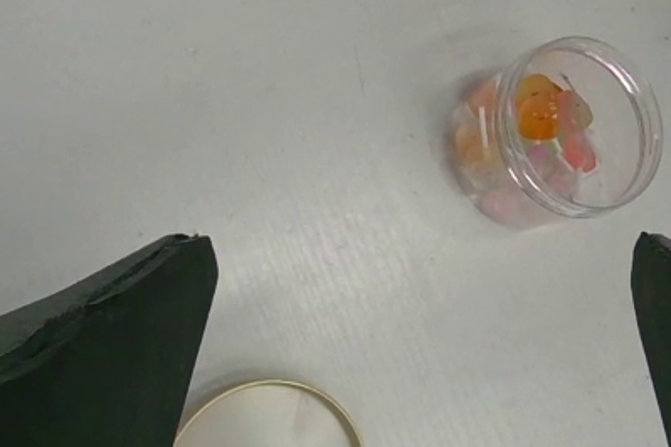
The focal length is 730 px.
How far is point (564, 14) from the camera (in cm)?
40.8
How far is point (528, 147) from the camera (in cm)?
34.7
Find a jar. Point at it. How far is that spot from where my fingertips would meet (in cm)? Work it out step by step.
Where the fingertips would meet: at (418, 254), depth ≈ 14.9 cm
Jar: at (555, 121), depth ≈ 35.6 cm
Ahead = object depth - fingertip depth = 35.6 - 14.9 = 20.7 cm
Right of the fingertips ≈ 6.5 cm
Down from the fingertips ≈ -3.9 cm
Straight-line distance = sqrt(ahead^2 + right^2 + down^2) = sqrt(20.7^2 + 6.5^2 + (-3.9)^2) = 22.0 cm
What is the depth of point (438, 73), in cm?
36.7
